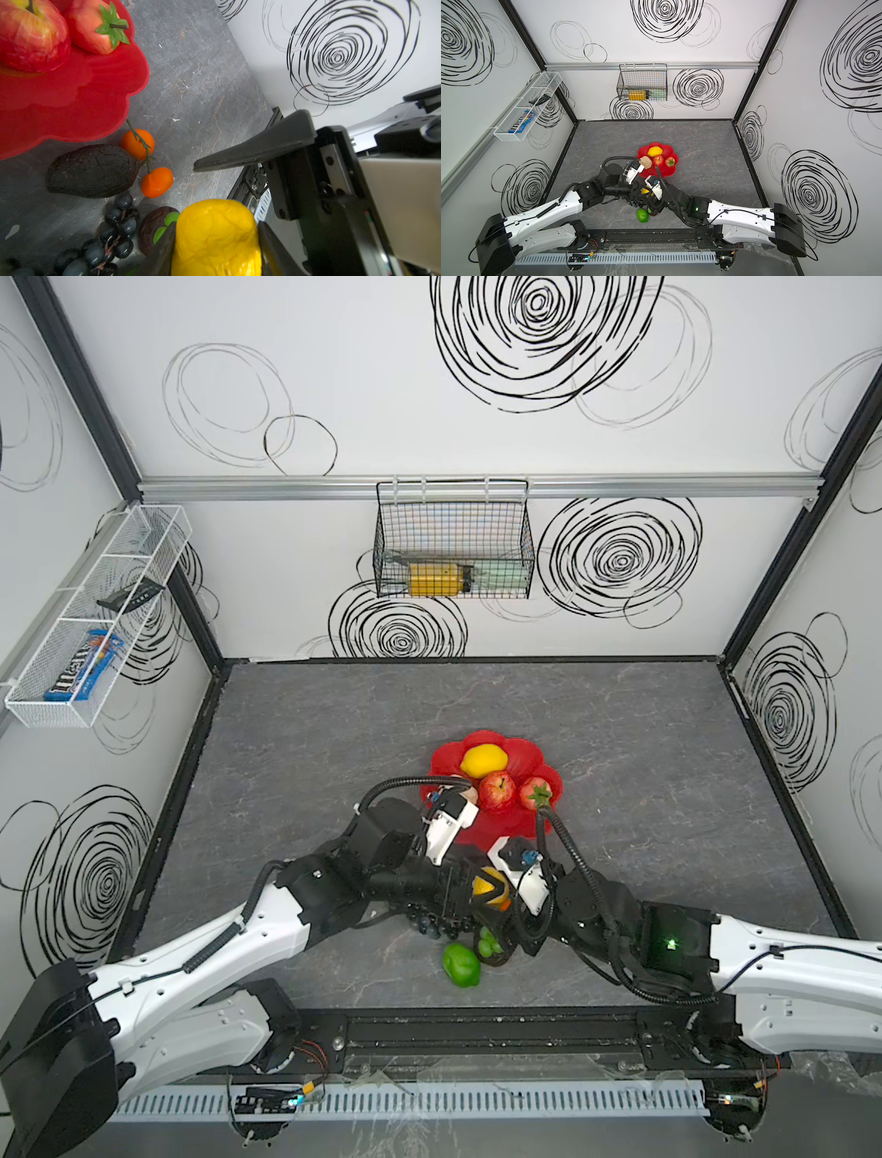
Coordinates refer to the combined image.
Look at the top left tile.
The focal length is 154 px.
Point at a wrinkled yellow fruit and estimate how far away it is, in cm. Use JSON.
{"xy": [215, 241], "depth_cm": 7.5}
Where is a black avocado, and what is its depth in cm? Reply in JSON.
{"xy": [92, 171], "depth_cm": 15.4}
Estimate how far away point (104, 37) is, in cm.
19.2
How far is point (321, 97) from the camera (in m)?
0.571
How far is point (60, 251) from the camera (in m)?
0.160
